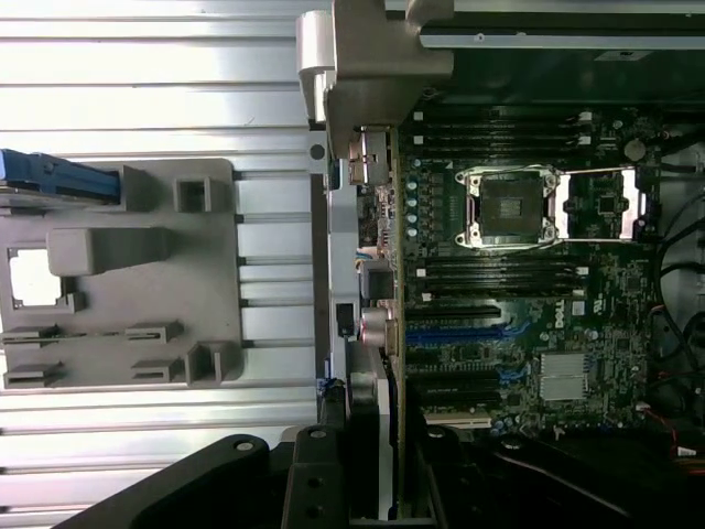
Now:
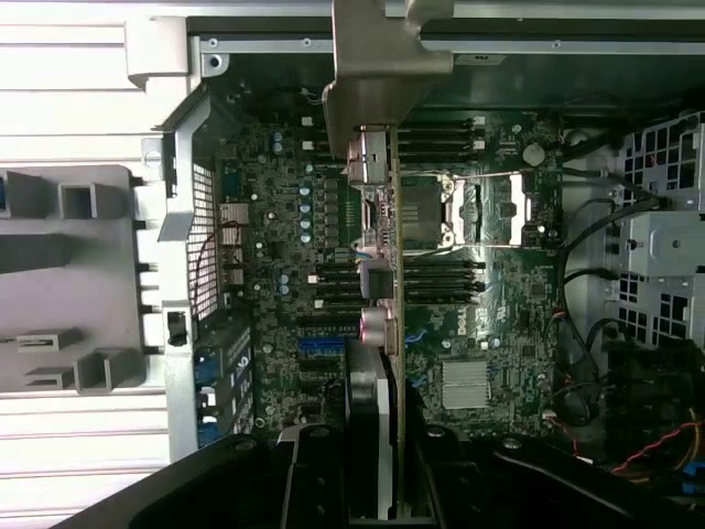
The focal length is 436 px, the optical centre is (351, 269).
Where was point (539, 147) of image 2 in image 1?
[640, 142]
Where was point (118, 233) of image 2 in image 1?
[221, 226]
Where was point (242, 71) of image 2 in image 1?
hidden
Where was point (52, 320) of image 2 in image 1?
[154, 313]
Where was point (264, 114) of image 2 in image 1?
hidden
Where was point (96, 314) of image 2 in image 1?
[197, 308]
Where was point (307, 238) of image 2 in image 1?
[414, 232]
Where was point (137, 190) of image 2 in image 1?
[239, 184]
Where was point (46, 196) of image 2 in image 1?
[154, 190]
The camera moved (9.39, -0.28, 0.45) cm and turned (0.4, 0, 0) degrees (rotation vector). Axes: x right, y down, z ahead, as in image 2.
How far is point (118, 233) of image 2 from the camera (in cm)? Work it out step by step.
Match in image 1: (221, 226)
Lens distortion: small
With the camera's turn undone = (221, 226) rotated by (-0.4, 0, 0) degrees = (221, 229)
Parallax in x = 221 − 118 = 103 px
Pixels from centre = 221 − 351 = -130 px
Depth = (focal length × move right − pixels from centre × move ahead) / parallax = (436 × 9.39 − (-130) × 0.45) / 103 = (4094.04 − (-58.5)) / 103 = 4152.54 / 103 = 40.3 cm
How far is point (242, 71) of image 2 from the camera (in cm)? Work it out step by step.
Match in image 1: hidden, so can't triangulate
Depth ≈ 26.0 cm
